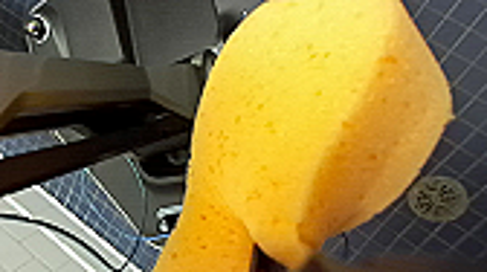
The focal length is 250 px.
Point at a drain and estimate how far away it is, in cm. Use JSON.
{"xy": [436, 198], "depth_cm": 64.1}
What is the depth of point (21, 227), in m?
0.87
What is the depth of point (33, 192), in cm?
98.0
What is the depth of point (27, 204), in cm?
93.5
